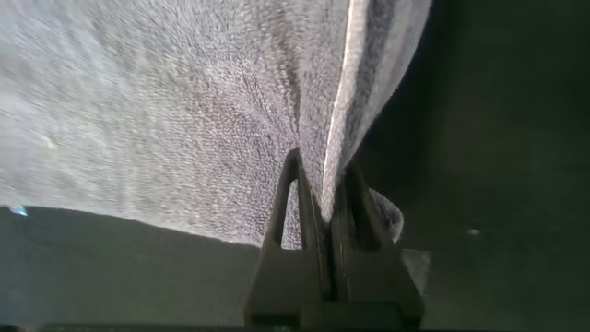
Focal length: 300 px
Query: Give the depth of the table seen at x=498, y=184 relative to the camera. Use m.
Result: 0.13m or so.
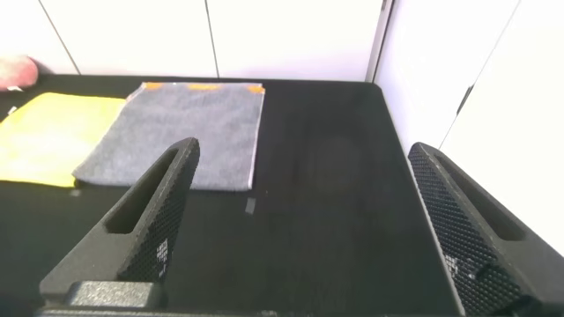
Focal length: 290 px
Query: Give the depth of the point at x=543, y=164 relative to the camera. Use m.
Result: 0.28m or so.
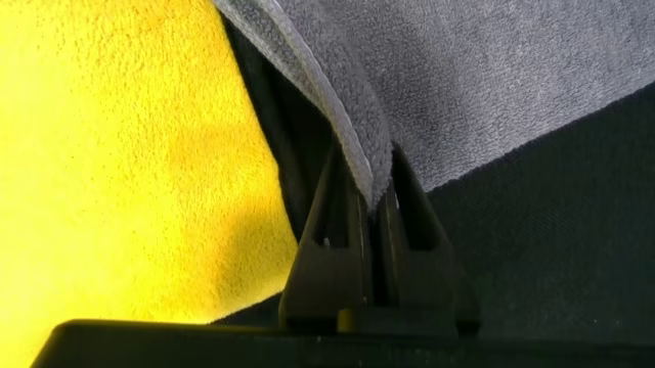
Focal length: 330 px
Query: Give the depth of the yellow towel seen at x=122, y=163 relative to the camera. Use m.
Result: 0.10m or so.
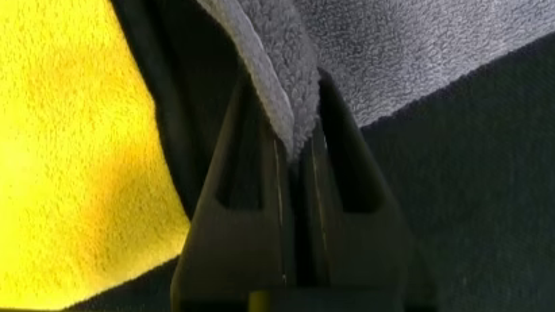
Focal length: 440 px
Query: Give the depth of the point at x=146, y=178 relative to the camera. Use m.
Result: 0.11m or so.
